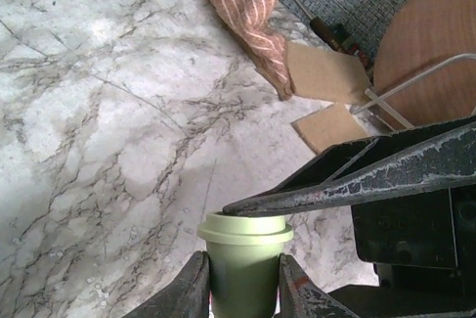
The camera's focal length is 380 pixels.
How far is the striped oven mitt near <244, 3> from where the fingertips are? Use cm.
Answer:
Estimated at 43.5 centimetres.
